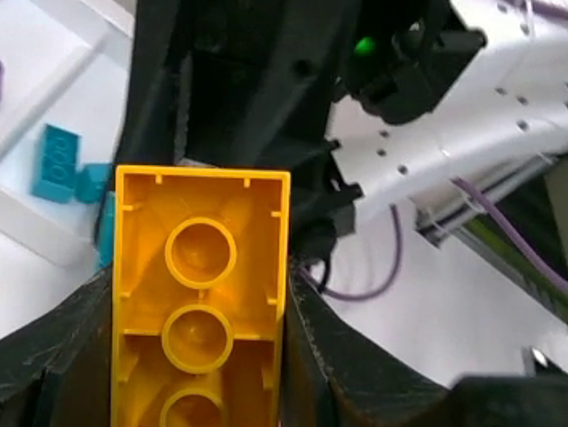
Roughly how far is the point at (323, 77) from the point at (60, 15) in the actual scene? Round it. 49 cm
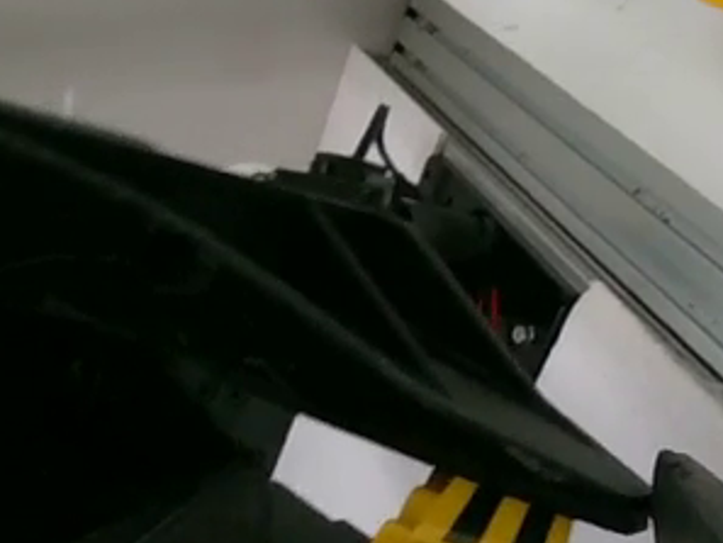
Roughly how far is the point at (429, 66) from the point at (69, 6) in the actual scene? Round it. 27 cm
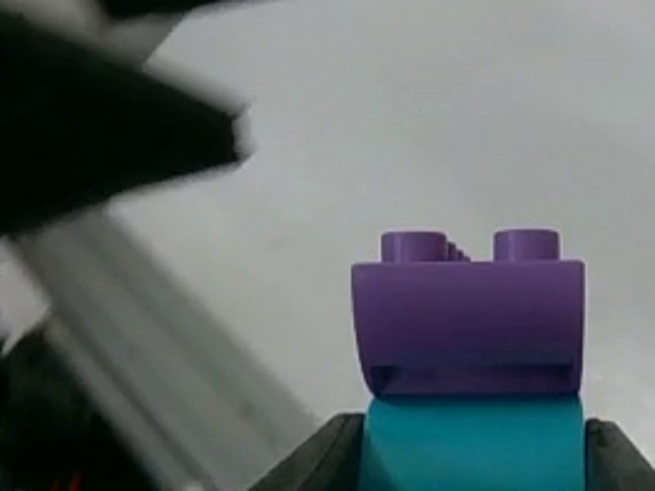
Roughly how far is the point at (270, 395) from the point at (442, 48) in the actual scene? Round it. 23 cm
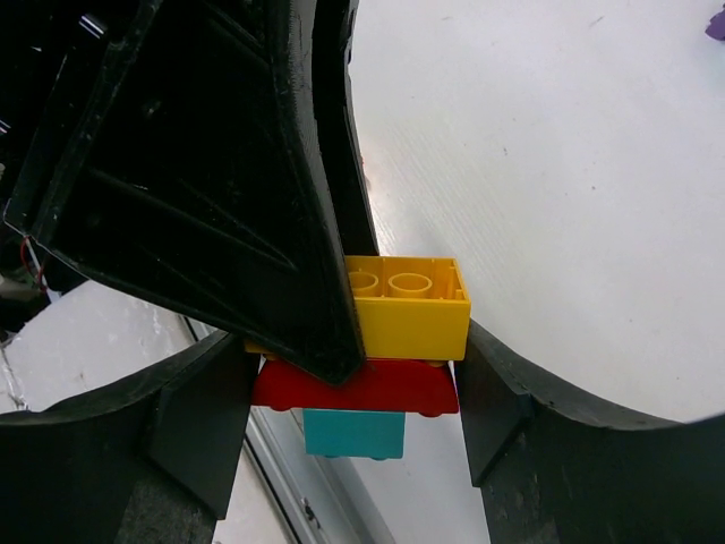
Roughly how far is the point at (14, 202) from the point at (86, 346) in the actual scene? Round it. 33 cm
